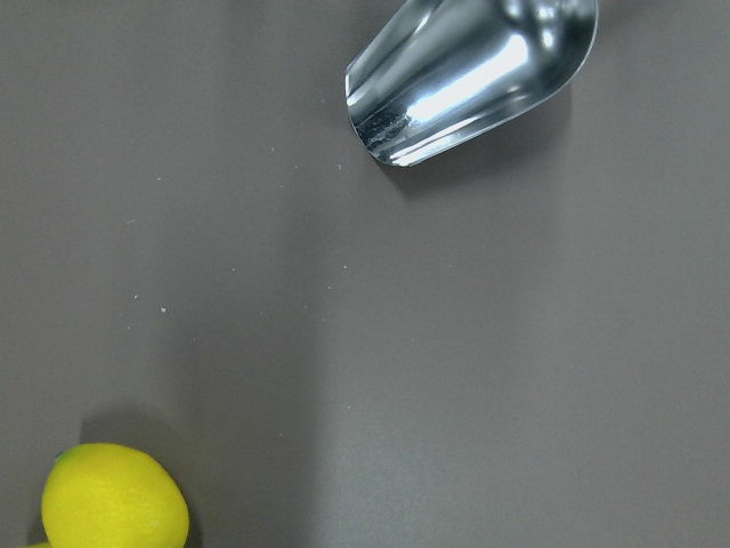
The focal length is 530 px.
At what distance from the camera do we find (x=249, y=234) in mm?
334

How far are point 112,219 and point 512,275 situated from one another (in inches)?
10.08

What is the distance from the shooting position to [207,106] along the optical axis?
13.24 inches

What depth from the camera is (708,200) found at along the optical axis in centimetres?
32.0

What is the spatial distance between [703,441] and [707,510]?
0.043 m

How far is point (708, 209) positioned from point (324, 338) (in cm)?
24.8

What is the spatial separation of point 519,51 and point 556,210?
9.6 cm

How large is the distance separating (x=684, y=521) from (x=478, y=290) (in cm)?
18.8

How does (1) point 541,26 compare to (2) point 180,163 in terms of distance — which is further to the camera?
(2) point 180,163

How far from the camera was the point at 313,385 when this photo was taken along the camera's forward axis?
331 millimetres

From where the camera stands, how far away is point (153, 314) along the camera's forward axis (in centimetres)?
33.6

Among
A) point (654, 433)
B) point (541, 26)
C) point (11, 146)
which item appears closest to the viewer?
point (541, 26)

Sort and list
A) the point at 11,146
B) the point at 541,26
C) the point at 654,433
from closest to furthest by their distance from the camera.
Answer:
the point at 541,26
the point at 654,433
the point at 11,146

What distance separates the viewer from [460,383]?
32.6 cm

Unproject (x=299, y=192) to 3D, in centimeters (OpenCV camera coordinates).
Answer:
(-4.2, -5.0, 33.3)

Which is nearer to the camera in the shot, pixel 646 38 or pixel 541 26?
pixel 541 26

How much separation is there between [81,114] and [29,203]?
6.7 centimetres

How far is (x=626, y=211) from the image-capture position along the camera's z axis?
0.323 metres

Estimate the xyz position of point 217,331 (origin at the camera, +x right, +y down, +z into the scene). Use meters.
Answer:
(-0.094, 0.038, 0.334)

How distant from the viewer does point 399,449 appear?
32.8 centimetres

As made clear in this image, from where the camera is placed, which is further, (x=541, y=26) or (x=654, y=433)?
(x=654, y=433)

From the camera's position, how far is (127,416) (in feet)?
1.101

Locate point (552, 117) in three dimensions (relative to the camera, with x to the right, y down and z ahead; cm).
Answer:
(11.5, -9.6, 32.5)
